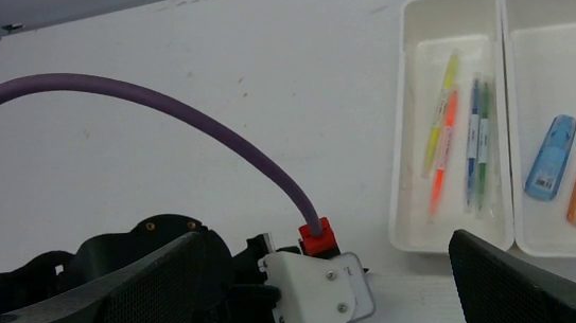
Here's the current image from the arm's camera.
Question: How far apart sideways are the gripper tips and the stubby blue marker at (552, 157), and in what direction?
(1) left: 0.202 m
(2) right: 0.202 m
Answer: 2

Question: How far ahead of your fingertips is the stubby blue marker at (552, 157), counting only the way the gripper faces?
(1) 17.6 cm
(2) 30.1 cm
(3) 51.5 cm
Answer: 1

